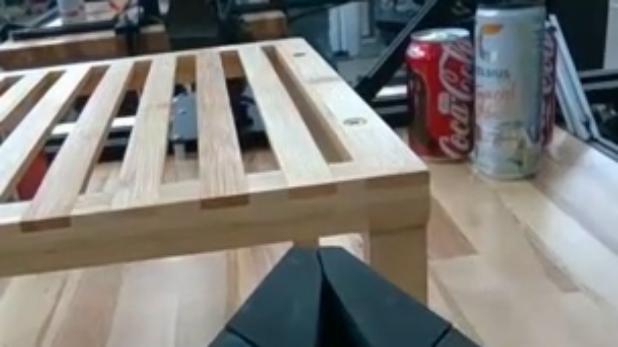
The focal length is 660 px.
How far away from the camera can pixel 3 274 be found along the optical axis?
0.647ft

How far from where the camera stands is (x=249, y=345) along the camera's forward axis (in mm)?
71

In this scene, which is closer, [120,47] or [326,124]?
[326,124]

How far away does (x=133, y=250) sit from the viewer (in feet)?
0.659

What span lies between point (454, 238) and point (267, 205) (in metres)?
0.347

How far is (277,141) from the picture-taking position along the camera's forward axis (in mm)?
243

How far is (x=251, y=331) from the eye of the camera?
0.244ft

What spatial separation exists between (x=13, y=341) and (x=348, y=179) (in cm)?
32.8

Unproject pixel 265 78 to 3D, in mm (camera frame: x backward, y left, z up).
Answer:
(-339, 23, 49)

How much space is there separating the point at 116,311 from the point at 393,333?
1.366 feet

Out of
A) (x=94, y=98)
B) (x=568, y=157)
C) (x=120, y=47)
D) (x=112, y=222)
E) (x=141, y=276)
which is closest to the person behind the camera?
(x=112, y=222)

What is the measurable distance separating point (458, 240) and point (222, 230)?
1.144 ft

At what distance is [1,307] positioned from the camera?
0.472 metres

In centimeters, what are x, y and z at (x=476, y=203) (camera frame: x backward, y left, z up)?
(-58.0, -14.3, -2.6)

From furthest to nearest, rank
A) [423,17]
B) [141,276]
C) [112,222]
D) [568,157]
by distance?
[423,17], [568,157], [141,276], [112,222]

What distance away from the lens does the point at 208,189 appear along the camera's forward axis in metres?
0.206

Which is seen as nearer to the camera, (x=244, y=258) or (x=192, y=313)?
(x=192, y=313)

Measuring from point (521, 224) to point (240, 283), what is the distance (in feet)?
0.752

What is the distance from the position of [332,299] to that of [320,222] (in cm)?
12.1

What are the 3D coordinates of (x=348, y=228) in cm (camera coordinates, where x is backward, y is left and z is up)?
(-21.0, -1.2, -1.7)

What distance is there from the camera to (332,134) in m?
0.251

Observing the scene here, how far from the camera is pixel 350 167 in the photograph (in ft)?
0.703

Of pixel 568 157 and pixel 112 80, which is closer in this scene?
pixel 112 80
